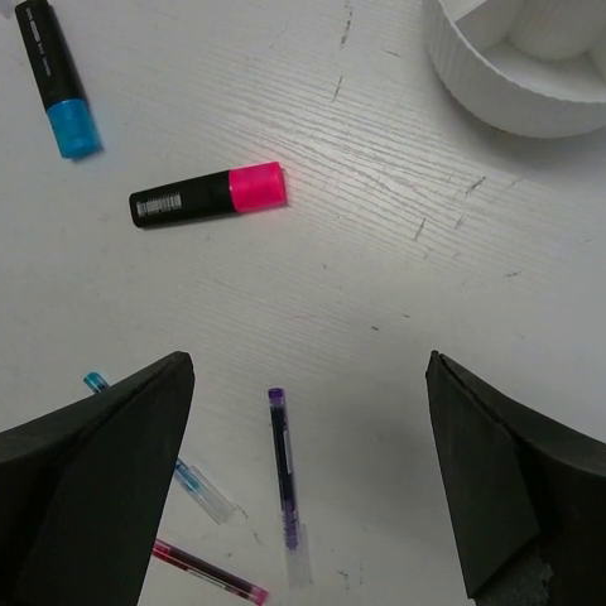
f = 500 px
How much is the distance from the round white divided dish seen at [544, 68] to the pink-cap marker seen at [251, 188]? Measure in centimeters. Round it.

approx 18 centimeters

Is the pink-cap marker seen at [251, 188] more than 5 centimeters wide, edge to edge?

No

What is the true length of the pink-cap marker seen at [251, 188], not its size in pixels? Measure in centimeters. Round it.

I'd say 11 centimeters.

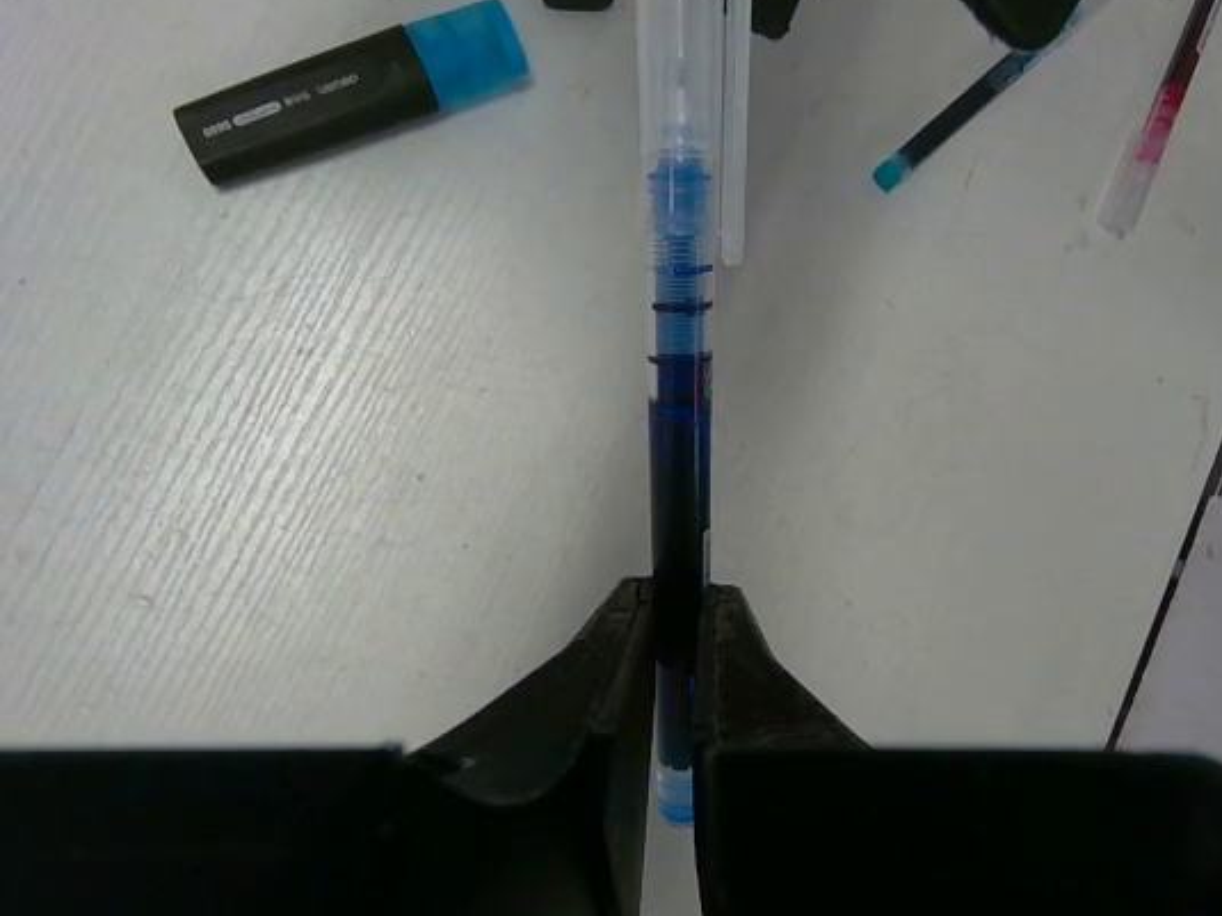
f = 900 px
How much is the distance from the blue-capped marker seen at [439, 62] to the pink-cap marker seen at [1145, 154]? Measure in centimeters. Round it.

approx 28 centimeters

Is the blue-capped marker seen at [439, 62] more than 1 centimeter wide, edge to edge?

Yes

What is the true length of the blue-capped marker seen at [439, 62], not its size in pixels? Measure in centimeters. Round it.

I'd say 10 centimeters.

